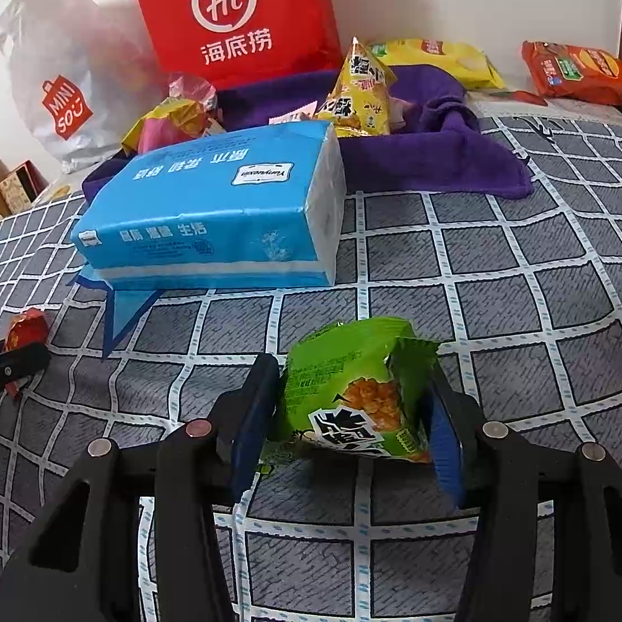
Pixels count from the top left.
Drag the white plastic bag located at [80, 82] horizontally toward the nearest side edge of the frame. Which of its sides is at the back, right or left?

Right.

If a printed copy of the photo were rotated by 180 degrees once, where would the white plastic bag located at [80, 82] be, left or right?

Right.

